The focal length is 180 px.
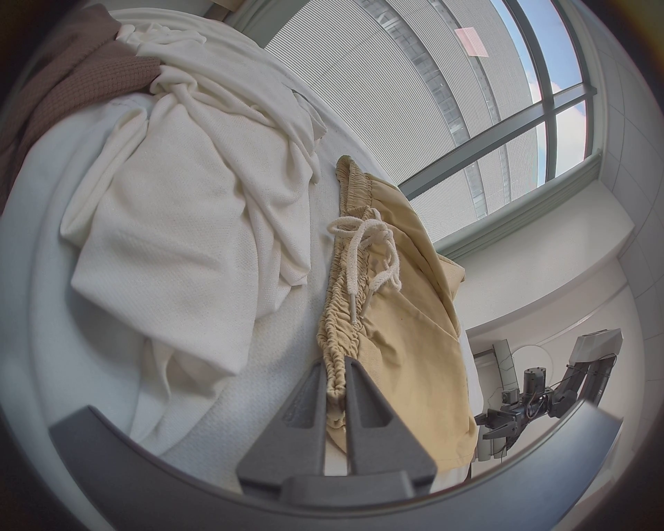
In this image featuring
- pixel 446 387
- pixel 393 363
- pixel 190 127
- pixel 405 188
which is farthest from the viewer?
pixel 405 188

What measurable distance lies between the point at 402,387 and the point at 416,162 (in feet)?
4.853

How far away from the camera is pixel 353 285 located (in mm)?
116

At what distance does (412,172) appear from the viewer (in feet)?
4.050

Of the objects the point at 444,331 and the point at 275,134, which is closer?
the point at 275,134

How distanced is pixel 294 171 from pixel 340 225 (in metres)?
0.068

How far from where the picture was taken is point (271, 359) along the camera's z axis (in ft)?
0.251

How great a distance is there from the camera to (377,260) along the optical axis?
0.162 meters

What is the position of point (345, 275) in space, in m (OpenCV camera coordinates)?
(0.009, 0.006, 0.122)

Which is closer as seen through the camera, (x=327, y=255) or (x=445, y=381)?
(x=327, y=255)

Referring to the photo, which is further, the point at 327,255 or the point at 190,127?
the point at 327,255

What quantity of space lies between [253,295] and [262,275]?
1.0 centimetres

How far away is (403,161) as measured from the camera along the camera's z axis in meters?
1.158

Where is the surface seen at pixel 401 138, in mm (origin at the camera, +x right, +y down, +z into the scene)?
(473, -867, 1007)

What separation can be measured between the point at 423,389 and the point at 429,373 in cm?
2.0

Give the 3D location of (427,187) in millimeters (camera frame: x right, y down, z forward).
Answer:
(744, -602, 1212)

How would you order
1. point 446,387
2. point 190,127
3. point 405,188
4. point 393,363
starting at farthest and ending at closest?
point 405,188 → point 446,387 → point 393,363 → point 190,127

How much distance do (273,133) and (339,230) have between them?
0.281 ft

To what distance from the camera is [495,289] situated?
1423 millimetres

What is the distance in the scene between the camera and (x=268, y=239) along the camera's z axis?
75 mm

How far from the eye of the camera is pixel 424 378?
16.3 cm

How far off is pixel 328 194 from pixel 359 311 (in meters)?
0.135

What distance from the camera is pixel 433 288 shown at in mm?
199
